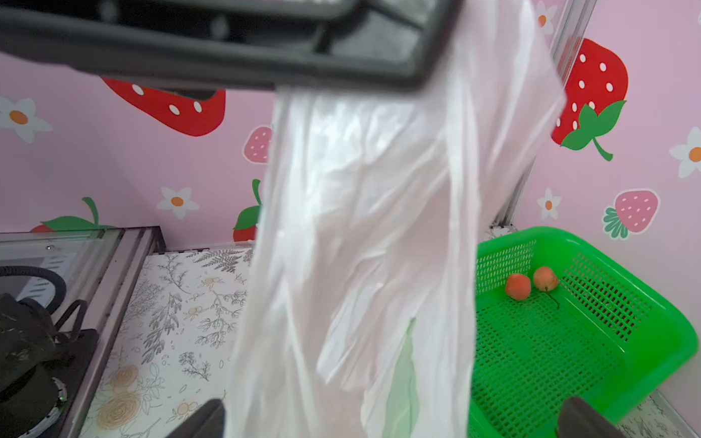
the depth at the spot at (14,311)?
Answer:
32.9 cm
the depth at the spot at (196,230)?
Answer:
67.2 cm
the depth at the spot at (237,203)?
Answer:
65.6 cm
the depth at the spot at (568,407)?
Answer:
8.1 cm
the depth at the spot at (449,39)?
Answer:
4.9 cm
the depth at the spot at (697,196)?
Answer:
40.0 cm
